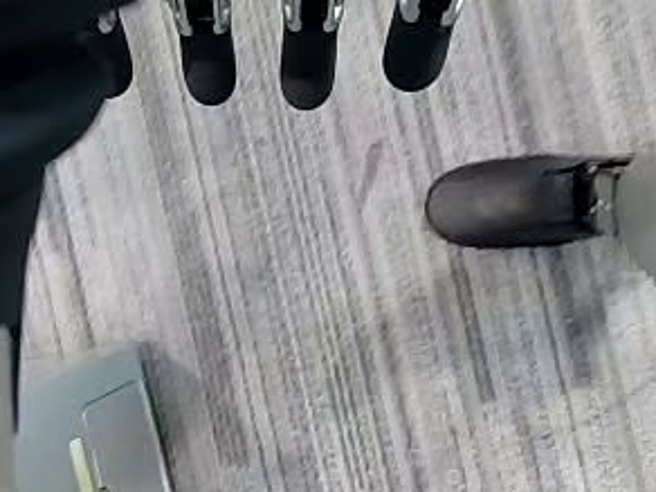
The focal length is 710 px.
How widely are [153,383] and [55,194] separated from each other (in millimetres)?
189

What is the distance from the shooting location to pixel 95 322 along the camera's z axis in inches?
23.69

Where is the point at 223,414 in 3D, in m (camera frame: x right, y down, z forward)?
(-0.089, 0.142, 0.586)

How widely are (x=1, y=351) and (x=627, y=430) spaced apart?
565mm

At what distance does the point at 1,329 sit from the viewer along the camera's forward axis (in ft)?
0.214

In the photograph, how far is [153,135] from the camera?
0.584m

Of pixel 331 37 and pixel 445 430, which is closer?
pixel 331 37

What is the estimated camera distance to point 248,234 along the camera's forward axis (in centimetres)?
57.6

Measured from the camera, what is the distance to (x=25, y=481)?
380 millimetres

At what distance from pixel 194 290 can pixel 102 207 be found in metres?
0.111

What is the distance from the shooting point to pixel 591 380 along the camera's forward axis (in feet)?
1.829

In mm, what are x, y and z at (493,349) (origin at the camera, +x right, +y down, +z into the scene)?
(124, 79, 562)

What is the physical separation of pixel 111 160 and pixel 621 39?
403mm

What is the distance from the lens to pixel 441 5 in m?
0.170

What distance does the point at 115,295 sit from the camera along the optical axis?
0.597m

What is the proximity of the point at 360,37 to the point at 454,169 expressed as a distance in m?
0.126

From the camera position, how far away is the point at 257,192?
0.574 m

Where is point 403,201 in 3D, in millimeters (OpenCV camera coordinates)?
(57, -35, 563)

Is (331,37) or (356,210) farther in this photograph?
(356,210)

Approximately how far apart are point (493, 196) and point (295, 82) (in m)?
0.350

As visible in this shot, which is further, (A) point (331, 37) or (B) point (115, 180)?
(B) point (115, 180)
